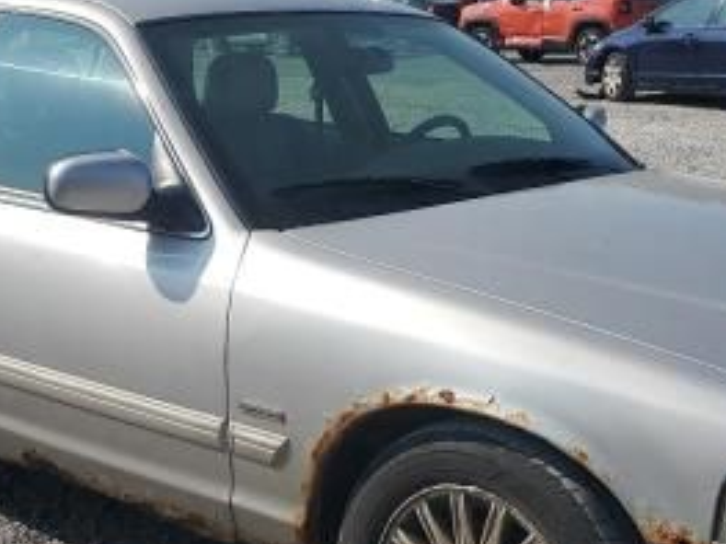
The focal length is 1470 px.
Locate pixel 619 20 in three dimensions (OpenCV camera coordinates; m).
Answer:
(4.13, -4.03, 23.65)

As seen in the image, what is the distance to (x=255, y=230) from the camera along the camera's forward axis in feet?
11.2

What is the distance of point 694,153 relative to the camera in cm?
1287

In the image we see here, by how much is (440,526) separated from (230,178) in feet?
3.36

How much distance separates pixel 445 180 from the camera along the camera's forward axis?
3.81 meters

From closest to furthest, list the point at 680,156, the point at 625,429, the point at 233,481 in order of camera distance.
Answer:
the point at 625,429 → the point at 233,481 → the point at 680,156

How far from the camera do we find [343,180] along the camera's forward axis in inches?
145

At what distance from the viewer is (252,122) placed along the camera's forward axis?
3752 mm

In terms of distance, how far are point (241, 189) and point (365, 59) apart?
35.7 inches

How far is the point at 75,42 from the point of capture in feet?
13.2

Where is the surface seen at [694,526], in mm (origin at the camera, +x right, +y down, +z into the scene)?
(607, 465, 2661)

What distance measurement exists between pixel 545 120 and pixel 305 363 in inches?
60.3

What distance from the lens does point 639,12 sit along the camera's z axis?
2359 centimetres

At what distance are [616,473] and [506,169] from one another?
1.41m

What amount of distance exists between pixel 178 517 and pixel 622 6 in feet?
69.3

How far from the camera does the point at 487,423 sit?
116 inches

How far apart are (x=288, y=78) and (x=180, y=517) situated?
122 centimetres

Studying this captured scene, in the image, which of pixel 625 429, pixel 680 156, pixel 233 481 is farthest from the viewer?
pixel 680 156

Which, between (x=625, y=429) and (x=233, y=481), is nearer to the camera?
(x=625, y=429)

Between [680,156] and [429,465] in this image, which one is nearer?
[429,465]

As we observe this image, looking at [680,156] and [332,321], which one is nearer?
[332,321]

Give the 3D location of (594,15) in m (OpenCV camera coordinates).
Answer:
(3.77, -4.17, 23.91)

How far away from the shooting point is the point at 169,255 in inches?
137
